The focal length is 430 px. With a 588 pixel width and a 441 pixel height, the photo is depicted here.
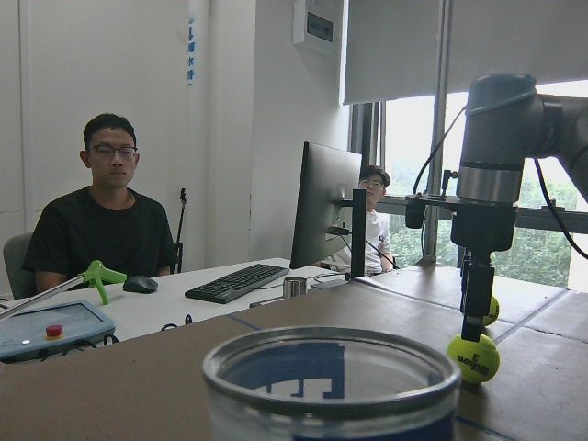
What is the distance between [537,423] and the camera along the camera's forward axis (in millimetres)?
489

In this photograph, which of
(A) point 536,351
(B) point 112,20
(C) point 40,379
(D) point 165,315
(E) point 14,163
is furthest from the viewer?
(B) point 112,20

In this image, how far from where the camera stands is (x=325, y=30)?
107.91 inches

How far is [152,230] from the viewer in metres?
1.700

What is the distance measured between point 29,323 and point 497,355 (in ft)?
3.063

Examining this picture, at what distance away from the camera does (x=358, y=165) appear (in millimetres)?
1472

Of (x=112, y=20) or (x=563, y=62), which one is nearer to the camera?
(x=563, y=62)

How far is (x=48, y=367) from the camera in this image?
578 mm

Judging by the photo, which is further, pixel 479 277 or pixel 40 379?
pixel 40 379

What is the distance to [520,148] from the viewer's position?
0.483 meters

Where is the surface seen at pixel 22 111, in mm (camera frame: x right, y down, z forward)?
(-1440, -590, 2254)

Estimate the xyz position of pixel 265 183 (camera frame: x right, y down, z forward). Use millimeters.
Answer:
(-179, -241, 2596)

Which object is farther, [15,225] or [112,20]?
[112,20]

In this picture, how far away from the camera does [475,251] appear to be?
1.657ft

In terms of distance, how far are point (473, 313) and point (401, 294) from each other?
525 millimetres

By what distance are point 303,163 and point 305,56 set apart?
1885 millimetres

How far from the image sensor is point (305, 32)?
259.4 cm

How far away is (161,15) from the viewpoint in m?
2.725

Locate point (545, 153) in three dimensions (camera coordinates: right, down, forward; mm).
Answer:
(296, -82, 503)

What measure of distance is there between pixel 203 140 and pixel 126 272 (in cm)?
129.6

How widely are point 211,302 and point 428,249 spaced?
69.0 cm

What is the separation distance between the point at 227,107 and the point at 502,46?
1.564 meters

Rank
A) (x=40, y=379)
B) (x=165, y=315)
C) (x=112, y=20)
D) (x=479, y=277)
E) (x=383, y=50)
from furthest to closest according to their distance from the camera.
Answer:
1. (x=383, y=50)
2. (x=112, y=20)
3. (x=165, y=315)
4. (x=40, y=379)
5. (x=479, y=277)
